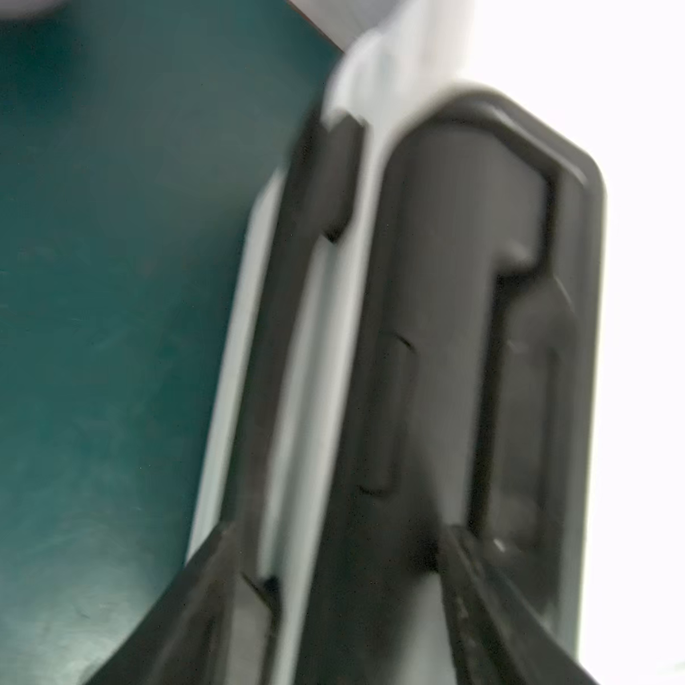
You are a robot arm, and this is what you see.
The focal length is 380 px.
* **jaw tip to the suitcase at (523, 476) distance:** 5.3cm
